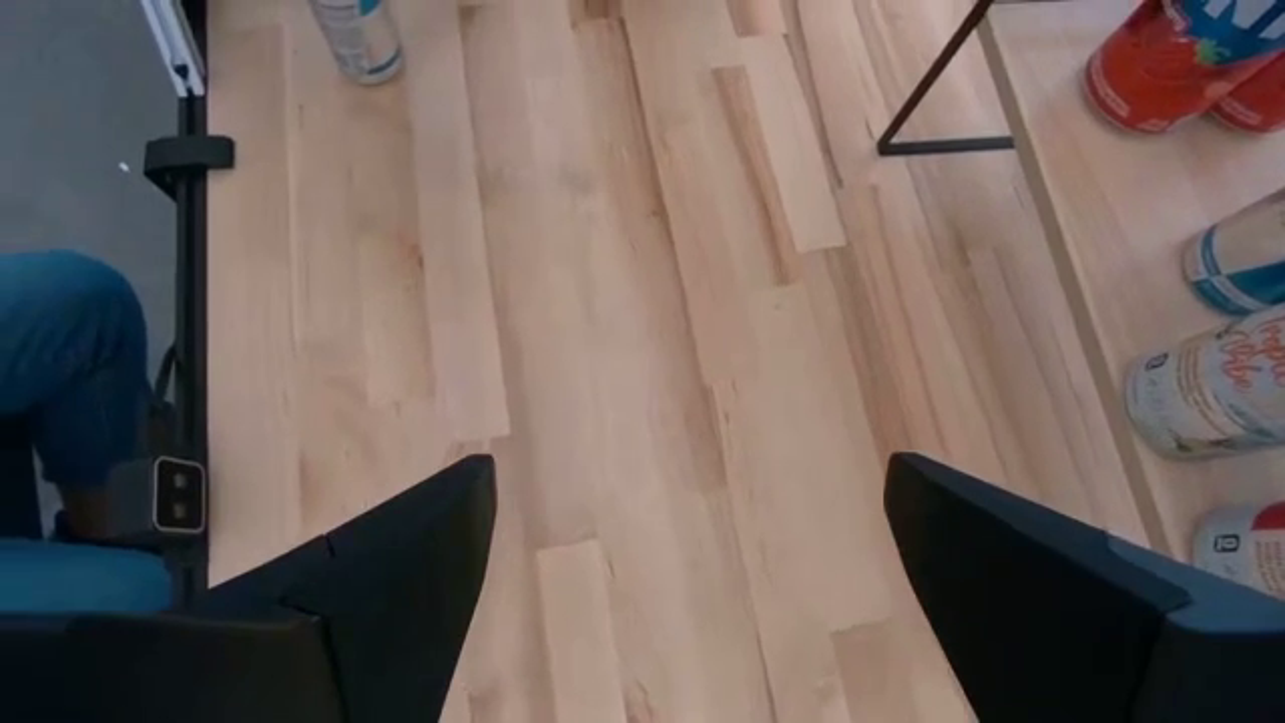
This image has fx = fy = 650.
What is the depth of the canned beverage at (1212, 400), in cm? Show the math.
True size ≈ 5.5 cm
Edge pixels: (1201, 336), (1223, 455)
Size in the image = √((1223 - 1201)² + (455 - 336)²) = 121 px
Distance from the camera = focal length × true size / size in the image = 650 × 5.5 / 121 = 29.5 cm
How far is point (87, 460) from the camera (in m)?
0.376
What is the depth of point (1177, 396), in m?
0.292
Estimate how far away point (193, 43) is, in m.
0.491
